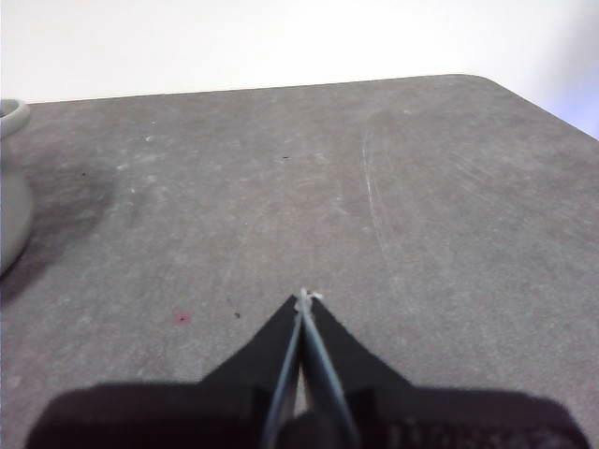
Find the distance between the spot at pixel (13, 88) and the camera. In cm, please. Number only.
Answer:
66.4
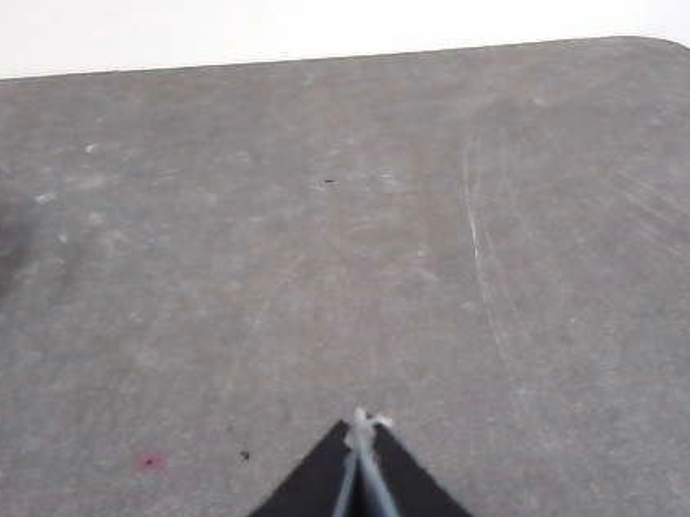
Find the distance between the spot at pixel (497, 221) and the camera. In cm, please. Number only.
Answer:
44.0
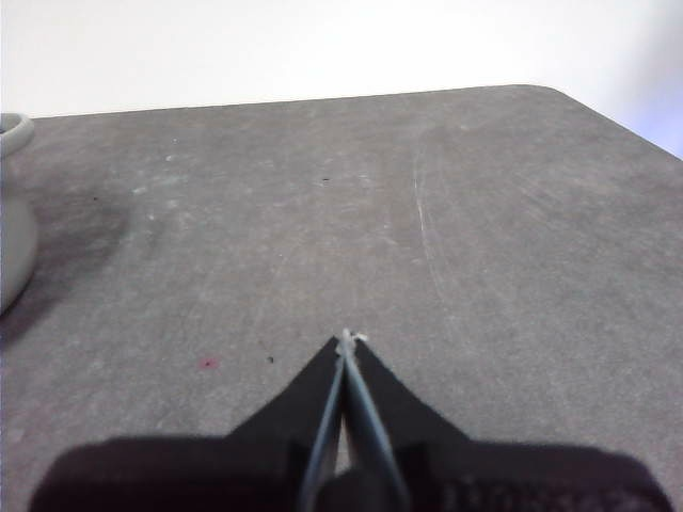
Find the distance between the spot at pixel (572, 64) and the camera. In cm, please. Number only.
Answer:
74.2
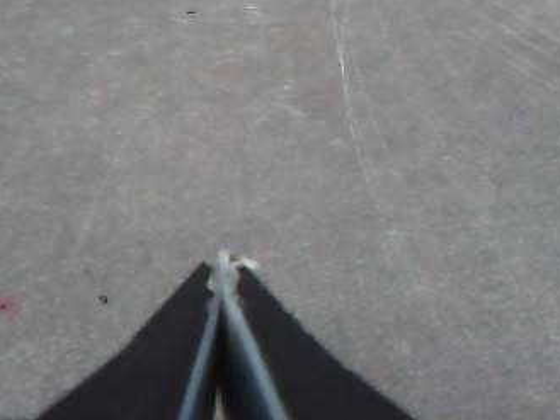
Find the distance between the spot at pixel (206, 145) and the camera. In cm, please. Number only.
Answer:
36.7
